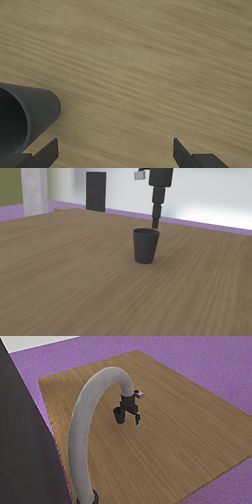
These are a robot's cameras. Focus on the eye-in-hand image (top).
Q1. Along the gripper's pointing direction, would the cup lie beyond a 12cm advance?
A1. no

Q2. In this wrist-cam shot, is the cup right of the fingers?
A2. no

